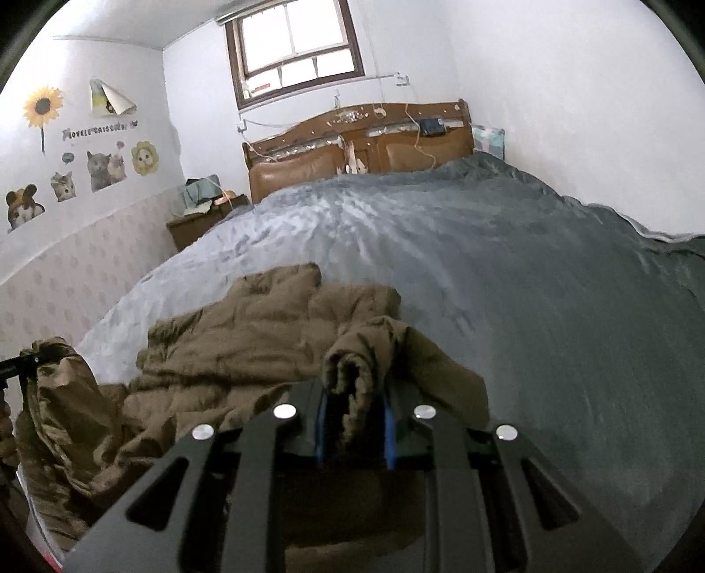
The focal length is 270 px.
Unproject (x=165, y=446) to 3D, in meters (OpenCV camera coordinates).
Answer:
(-0.208, 0.170, 0.210)

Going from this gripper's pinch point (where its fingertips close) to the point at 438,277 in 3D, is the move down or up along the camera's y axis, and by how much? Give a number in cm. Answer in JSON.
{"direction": "up", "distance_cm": 6.8}

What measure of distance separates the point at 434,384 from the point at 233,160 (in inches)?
96.95

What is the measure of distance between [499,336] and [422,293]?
17.9cm

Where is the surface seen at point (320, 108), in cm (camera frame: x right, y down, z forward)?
(-25.4, -143.1, 174.5)

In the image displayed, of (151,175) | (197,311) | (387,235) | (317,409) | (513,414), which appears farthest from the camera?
(151,175)

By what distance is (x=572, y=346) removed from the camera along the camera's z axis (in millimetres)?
273

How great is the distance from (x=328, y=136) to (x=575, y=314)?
1.996m

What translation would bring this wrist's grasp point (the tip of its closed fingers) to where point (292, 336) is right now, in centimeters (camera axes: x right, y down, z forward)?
(-8.5, 2.3, 23.3)

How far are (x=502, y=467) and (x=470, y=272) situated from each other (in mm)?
500

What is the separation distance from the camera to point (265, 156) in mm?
1930

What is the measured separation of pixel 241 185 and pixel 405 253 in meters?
1.989

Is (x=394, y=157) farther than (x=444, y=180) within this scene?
Yes

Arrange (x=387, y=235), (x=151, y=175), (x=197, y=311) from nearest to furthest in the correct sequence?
(x=197, y=311), (x=387, y=235), (x=151, y=175)

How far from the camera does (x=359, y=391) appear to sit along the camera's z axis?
0.090 metres

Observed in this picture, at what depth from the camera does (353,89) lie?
1.650 metres

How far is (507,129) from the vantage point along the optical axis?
1.126 metres

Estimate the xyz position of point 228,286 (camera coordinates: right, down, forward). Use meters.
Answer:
(-0.330, -0.017, 0.665)

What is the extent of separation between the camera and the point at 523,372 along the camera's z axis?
10.65 inches

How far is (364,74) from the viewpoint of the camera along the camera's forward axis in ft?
5.191

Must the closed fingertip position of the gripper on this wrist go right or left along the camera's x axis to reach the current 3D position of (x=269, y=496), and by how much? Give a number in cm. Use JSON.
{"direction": "left", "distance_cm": 1.9}

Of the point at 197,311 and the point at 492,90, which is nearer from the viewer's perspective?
the point at 197,311

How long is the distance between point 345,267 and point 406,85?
183.2 centimetres

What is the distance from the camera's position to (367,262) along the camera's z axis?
25.27 inches

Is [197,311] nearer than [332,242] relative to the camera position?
Yes

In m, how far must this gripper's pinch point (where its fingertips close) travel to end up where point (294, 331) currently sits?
0.254

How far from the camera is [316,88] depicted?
1.667 metres
